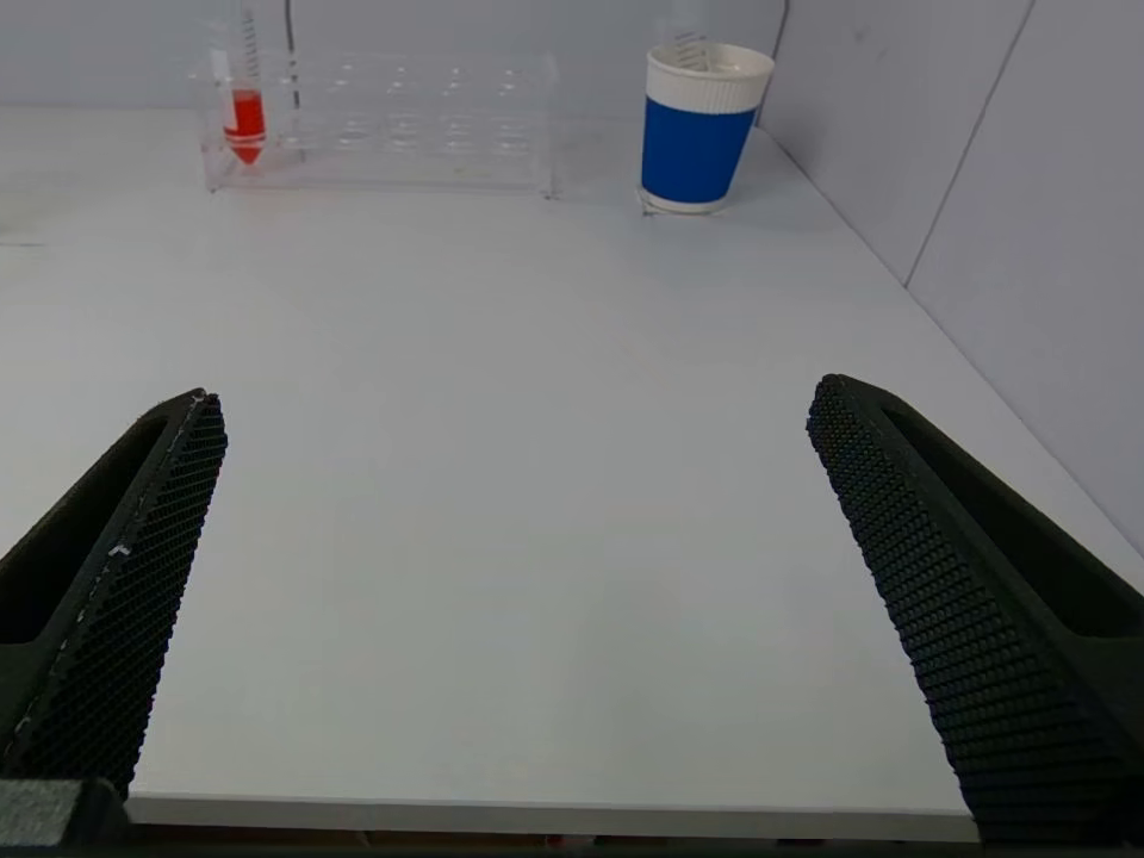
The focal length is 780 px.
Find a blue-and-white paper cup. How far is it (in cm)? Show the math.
Pixel: (703, 93)
Edge pixels: (646, 123), (749, 132)
Span in pixels = sqrt((749 - 646)^2 + (132 - 123)^2) = 103 px
True span ≈ 6.1 cm
Depth = focal length * true span / span in pixels = 780 * 6.1 / 103 = 46.2 cm
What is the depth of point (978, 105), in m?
0.379
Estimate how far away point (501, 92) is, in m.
0.626
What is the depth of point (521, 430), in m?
0.333
